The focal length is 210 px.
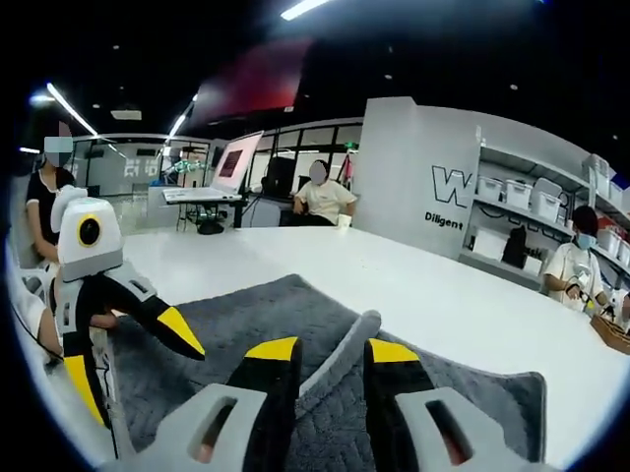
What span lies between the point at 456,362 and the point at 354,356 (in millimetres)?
160

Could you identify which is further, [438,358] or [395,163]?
[395,163]

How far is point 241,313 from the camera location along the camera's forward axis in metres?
0.262

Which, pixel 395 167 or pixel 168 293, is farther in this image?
pixel 395 167

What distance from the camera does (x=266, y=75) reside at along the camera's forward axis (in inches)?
19.91

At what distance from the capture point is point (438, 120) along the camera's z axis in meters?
2.130

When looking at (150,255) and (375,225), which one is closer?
(150,255)

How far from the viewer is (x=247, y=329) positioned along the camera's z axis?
232 millimetres

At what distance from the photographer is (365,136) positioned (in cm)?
266.9

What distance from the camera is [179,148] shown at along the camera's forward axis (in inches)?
156.94

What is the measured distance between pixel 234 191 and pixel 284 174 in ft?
7.602

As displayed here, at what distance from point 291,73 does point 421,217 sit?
2.417 m

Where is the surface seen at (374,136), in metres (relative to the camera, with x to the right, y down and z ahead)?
(0.668, -1.541, 2.590)

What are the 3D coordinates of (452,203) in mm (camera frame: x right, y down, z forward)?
(1563, -530, 2224)

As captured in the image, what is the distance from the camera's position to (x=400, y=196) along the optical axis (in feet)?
8.347

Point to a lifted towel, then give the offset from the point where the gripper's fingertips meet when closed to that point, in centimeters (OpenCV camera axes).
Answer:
(342, 360), offset (0.5, 6.6, 6.7)

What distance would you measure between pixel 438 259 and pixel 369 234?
41.4 cm

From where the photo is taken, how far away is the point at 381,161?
2.600 m
